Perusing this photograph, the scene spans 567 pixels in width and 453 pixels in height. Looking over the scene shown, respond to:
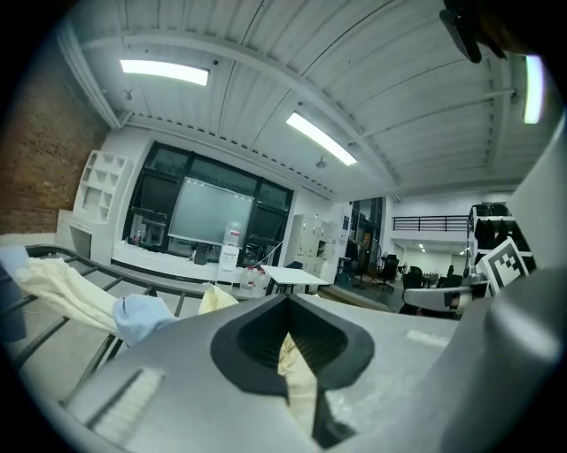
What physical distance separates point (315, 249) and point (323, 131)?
2352 mm

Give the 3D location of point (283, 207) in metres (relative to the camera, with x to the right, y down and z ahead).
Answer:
(-0.012, -0.569, 3.536)

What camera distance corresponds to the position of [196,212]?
2464mm

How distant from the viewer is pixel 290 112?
1.51 meters

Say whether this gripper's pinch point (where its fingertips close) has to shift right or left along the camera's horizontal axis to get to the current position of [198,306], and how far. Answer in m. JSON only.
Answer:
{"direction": "left", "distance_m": 1.169}

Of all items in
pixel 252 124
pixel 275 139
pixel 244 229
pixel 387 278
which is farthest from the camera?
pixel 387 278

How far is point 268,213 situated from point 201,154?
2.08 m

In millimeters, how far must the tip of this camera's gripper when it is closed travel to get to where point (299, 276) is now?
1653

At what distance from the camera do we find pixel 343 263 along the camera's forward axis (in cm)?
422.2

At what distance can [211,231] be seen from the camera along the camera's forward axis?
2.62 meters

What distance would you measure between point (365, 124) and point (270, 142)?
5.271 feet

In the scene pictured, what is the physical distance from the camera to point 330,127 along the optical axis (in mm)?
1614

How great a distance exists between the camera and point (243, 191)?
301.1cm

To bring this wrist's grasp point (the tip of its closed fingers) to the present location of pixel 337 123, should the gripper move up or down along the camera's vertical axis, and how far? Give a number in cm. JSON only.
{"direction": "up", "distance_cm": 134.3}

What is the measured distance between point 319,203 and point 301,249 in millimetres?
1586

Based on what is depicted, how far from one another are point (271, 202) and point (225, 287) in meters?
2.24

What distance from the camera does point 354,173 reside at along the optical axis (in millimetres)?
2580

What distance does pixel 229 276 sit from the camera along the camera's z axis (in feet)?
7.18

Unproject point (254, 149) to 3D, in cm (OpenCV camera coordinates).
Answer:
(-62.5, -166.4, 254.0)

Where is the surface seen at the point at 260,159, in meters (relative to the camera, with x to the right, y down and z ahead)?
(-0.517, -1.526, 2.729)

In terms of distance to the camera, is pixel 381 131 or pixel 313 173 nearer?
pixel 381 131

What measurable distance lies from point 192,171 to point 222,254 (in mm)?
1945

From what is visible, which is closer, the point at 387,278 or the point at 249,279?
the point at 249,279

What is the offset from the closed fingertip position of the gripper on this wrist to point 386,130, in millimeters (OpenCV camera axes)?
(1398, -1409, 1207)

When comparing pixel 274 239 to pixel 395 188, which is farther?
pixel 274 239

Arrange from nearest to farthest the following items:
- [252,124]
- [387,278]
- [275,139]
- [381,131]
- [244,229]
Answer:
[381,131]
[252,124]
[275,139]
[244,229]
[387,278]

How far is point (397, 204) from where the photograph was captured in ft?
19.77
